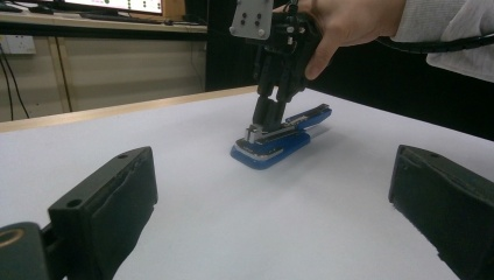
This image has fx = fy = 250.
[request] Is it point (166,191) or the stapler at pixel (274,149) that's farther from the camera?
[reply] The stapler at pixel (274,149)
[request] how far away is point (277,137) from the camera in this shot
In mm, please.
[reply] 343mm
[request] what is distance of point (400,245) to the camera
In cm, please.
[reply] 22.5cm
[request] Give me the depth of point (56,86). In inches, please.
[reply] 50.9in
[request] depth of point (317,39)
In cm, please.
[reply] 27.6cm
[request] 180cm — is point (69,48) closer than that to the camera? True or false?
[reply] True
